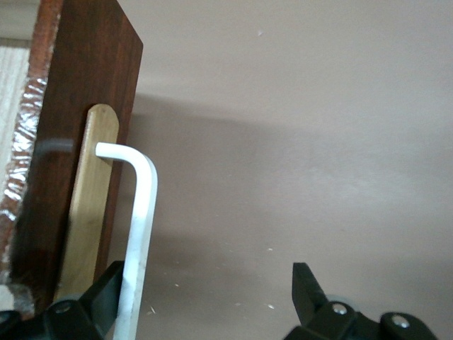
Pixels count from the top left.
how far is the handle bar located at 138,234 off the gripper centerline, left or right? 36 mm left.
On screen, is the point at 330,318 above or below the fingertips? Below.
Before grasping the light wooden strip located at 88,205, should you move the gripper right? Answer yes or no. No.
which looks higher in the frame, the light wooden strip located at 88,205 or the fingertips The light wooden strip located at 88,205.
